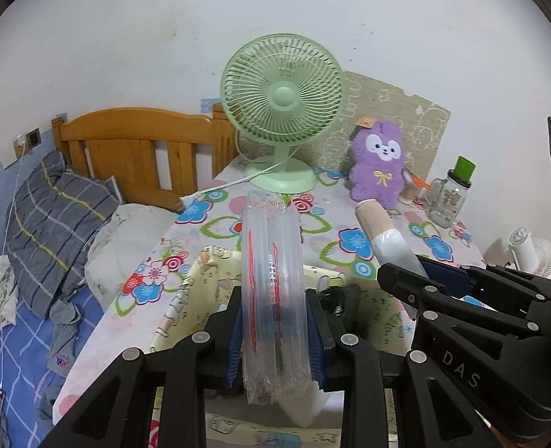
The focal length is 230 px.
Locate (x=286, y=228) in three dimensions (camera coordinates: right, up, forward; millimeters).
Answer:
(6, -2, 124)

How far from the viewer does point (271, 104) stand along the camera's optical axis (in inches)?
13.60

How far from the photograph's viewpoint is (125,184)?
77.0 cm

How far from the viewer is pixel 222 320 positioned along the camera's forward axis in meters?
0.09

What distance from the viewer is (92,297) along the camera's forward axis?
51.7cm

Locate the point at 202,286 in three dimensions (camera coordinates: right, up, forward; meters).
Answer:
(-0.068, -0.057, 0.205)

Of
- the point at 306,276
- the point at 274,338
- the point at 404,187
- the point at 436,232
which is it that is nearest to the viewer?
the point at 274,338

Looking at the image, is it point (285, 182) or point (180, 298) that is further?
point (285, 182)

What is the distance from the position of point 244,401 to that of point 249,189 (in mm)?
401

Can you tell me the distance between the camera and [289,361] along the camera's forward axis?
0.09m

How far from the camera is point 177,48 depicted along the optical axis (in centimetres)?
48.0

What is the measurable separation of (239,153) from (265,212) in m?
0.56

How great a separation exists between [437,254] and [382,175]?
213 millimetres

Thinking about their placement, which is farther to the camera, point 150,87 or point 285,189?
point 150,87

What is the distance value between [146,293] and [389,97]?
653 millimetres

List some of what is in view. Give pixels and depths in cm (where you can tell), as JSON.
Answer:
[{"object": "pale yellow fabric storage box", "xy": [194, 291], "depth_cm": 18.9}, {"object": "clear inflated air-cushion pack", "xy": [272, 291]}, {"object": "grey pillow", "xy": [54, 215]}]

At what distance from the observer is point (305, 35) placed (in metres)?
0.43

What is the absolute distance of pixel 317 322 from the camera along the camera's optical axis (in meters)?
0.09
